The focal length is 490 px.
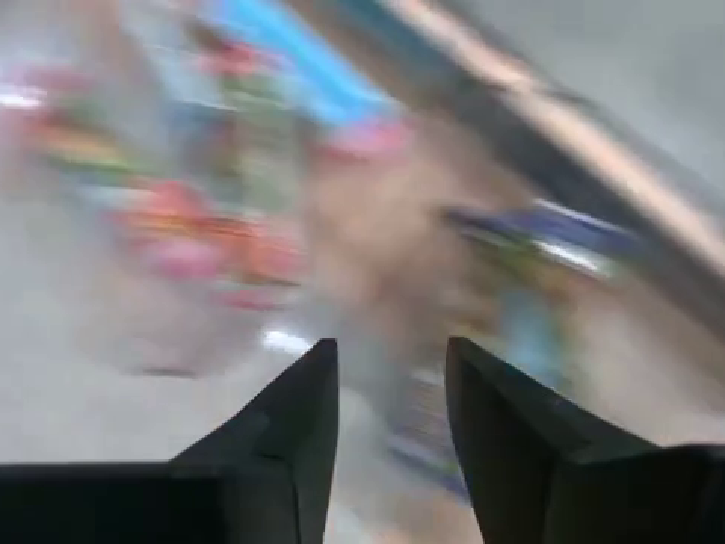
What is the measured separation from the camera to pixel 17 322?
24.9 centimetres

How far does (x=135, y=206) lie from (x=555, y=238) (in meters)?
0.224

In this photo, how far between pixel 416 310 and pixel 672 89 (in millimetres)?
196

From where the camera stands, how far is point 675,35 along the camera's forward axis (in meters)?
0.291

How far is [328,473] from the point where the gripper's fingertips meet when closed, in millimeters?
32

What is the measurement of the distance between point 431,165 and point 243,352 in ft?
0.461

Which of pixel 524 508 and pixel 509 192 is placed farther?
pixel 509 192

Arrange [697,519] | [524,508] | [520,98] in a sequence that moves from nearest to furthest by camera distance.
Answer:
1. [697,519]
2. [524,508]
3. [520,98]

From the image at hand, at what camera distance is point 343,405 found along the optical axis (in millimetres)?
253

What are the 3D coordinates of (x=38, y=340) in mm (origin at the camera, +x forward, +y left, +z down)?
(249, 171, 36)

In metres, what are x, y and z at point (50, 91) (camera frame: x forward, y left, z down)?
(0.258, 0.170, -0.099)

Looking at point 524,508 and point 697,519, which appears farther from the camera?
point 524,508

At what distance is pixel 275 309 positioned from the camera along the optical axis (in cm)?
25.6

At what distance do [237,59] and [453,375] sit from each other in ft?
0.764

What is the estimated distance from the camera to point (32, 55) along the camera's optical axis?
259mm

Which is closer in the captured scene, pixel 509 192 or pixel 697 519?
pixel 697 519

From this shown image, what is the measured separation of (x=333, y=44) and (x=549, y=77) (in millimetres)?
121

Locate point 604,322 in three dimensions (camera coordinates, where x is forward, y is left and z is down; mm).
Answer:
(261, -128, 27)

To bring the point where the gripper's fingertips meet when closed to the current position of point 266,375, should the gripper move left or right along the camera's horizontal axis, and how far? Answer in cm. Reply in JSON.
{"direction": "left", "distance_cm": 5.7}

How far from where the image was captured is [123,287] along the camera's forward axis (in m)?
0.254

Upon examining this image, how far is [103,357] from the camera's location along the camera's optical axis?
25.1 centimetres

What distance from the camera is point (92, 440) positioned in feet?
0.810

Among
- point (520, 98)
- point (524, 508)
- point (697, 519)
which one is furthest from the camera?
point (520, 98)

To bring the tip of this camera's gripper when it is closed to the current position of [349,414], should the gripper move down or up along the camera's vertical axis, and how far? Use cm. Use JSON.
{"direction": "down", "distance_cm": 5.6}

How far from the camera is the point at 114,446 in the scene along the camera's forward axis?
0.247 metres

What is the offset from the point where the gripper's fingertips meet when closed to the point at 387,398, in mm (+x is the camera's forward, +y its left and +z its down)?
(144, -6, 47)

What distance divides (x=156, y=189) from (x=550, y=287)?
0.709 ft
